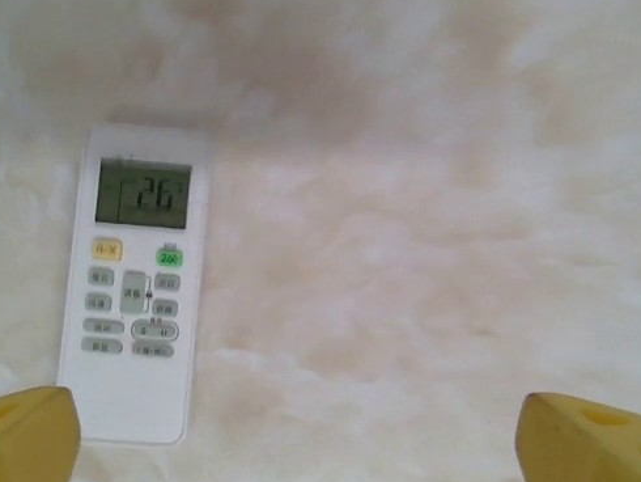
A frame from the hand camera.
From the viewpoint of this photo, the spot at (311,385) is 22.8cm away.
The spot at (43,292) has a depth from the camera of 22.0cm.
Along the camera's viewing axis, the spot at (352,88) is 23.8cm out.
